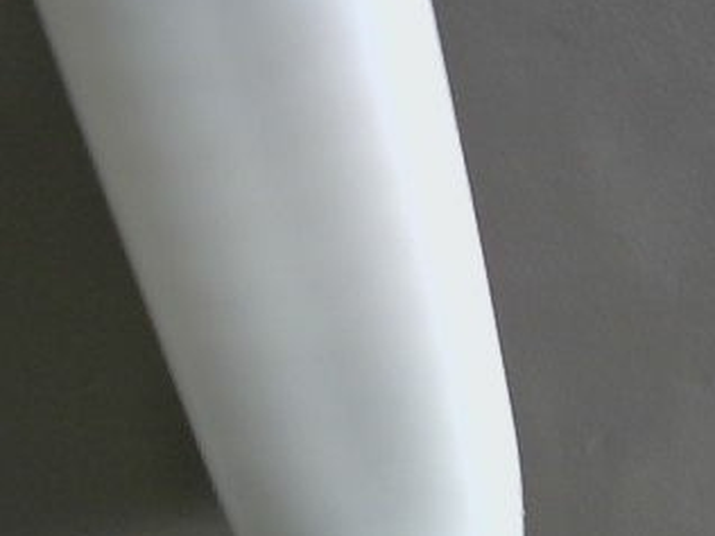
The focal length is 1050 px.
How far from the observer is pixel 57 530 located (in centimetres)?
20.3

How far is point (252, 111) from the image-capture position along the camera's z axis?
0.11m

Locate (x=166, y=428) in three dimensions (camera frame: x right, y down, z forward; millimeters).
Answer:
(-36, 30, 194)

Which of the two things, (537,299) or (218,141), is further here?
(537,299)

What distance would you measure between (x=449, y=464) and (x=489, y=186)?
6.7 cm

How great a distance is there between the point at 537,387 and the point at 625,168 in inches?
1.69

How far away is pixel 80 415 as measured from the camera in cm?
19.4

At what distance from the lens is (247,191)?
114 mm

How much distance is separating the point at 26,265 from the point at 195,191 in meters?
0.08

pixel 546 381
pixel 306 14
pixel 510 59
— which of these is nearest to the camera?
pixel 306 14

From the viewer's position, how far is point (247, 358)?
12.0 cm

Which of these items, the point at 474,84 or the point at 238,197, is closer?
the point at 238,197

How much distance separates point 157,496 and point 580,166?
100 mm

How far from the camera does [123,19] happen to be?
113mm

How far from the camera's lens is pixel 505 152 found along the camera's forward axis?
0.17 m

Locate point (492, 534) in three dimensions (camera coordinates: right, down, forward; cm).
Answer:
(1.6, 3.2, 12.5)

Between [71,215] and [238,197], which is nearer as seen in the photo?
[238,197]

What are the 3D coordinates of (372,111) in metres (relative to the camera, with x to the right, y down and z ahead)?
(0.002, -0.017, 0.116)

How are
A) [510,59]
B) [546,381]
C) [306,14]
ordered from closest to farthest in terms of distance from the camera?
1. [306,14]
2. [510,59]
3. [546,381]

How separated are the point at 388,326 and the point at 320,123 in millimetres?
24

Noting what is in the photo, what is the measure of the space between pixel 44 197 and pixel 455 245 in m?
0.09

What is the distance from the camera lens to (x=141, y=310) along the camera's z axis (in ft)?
0.61

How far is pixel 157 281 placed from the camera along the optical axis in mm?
126
